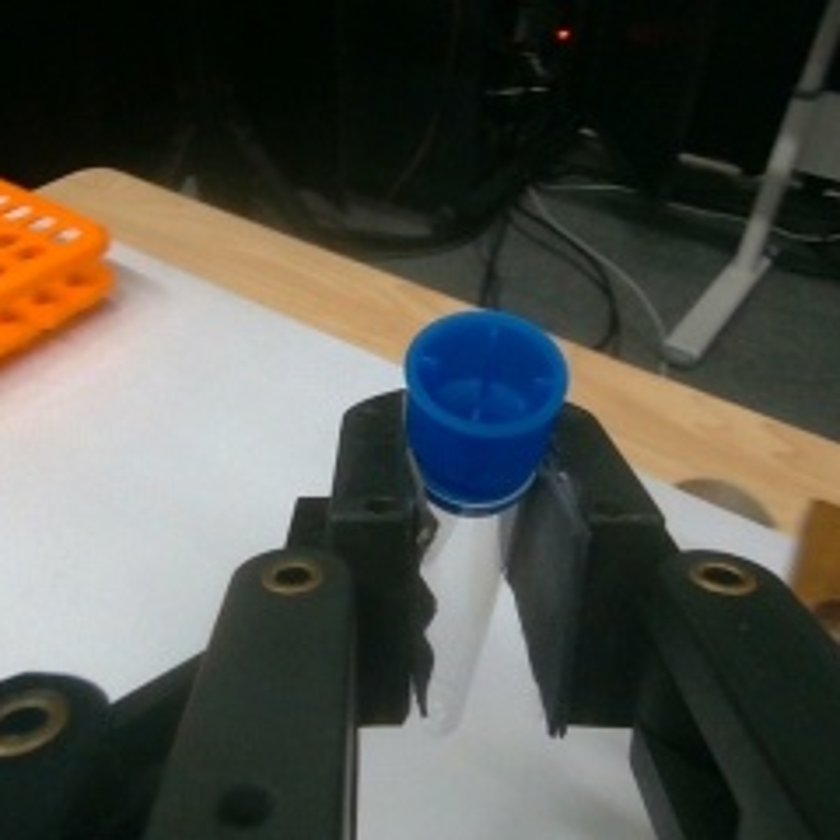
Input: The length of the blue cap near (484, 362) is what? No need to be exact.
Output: 2 cm
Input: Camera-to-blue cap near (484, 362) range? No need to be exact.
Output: 9 cm
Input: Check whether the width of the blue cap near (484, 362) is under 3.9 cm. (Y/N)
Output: Y
